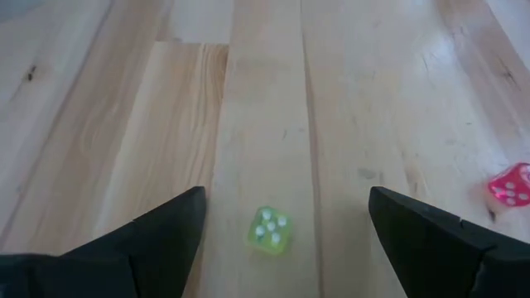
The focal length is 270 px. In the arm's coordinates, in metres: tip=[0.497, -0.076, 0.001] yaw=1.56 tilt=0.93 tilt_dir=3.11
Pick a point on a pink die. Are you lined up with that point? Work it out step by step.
Pink die: pixel (510, 183)
Going straight down, the gripper lands at: (290, 202)
Offset right in the picture ≈ 0.092 m
Offset up in the picture ≈ 0.006 m
Picture right, in the arm's axes = (cos(yaw), sin(yaw)) = (cos(1.56), sin(1.56)) = (0.011, 1.000)
Picture up, in the arm's axes = (-sin(yaw), cos(yaw)) = (-1.000, 0.011)
Move = offset right · picture right + offset up · picture up = 0.092 · (0.011, 1.000) + 0.006 · (-1.000, 0.011) = (-0.005, 0.092) m
New position = tip + move = (0.497, -0.076) + (-0.005, 0.092) = (0.492, 0.016) m
Length of the move = √((-0.005)² + 0.092²) = 0.092 m
Lined up (within 0.02 m)? 0.092 ≥ 0.02, so no
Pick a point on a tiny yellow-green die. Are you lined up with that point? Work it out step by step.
Tiny yellow-green die: pixel (269, 230)
Going straight down, the gripper lands at: (290, 202)
Offset right in the picture ≈ -0.009 m
Offset up in the picture ≈ -0.013 m
Picture right, in the arm's axes = (cos(yaw), sin(yaw)) = (cos(1.56), sin(1.56)) = (0.011, 1.000)
Picture up, in the arm's axes = (-sin(yaw), cos(yaw)) = (-1.000, 0.011)
Move = offset right · picture right + offset up · picture up = -0.009 · (0.011, 1.000) + (-0.013) · (-1.000, 0.011) = (0.013, -0.009) m
New position = tip + move = (0.497, -0.076) + (0.013, -0.009) = (0.510, -0.085) m
Length of the move = √(0.013² + (-0.009)²) = 0.016 m
Lined up (within 0.02 m)? 0.016 < 0.02, so yes
